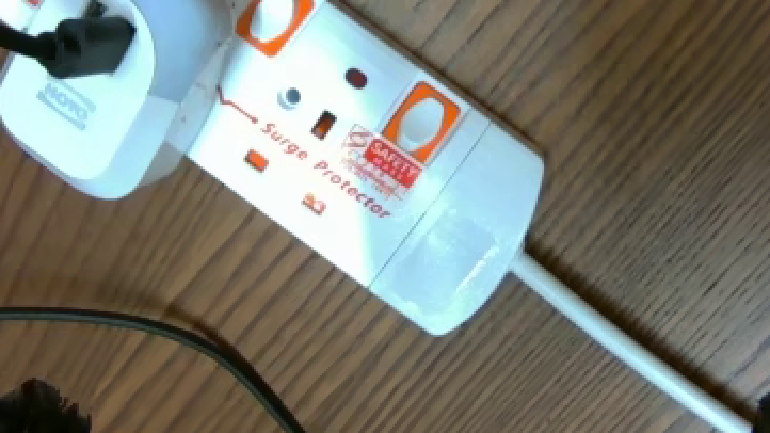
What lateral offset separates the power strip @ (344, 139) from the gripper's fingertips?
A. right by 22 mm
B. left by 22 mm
B
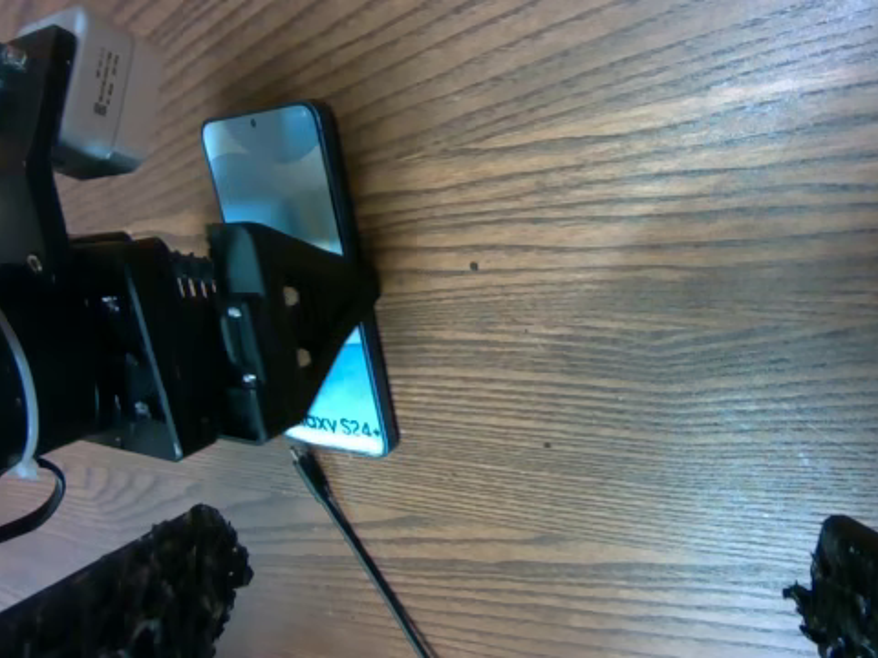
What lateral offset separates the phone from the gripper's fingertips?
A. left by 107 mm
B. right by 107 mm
A
